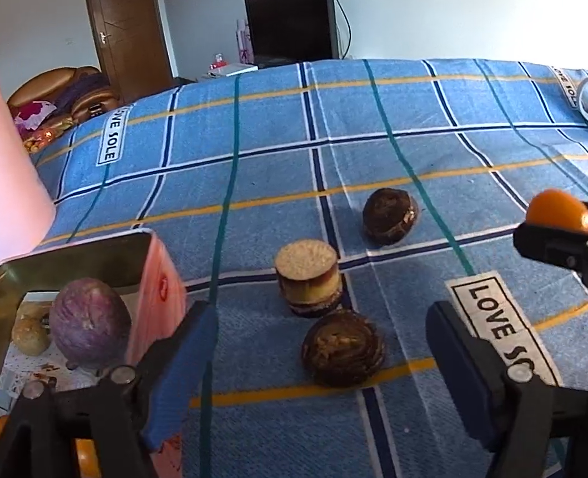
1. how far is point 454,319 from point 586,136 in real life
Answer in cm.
40.3
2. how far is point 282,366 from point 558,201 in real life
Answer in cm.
15.9
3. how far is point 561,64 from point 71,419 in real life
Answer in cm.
134.1
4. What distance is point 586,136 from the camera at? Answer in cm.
29.3
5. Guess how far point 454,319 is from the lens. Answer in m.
0.092
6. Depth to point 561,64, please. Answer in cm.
76.6
